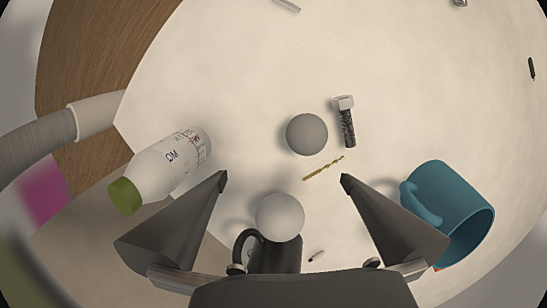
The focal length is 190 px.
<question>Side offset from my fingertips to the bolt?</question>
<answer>right by 6.1 cm</answer>
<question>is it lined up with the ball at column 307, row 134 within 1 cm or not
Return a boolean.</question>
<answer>false</answer>
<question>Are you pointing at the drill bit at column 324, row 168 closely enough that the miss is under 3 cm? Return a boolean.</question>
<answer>false</answer>
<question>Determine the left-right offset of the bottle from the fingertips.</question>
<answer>left by 9.8 cm</answer>
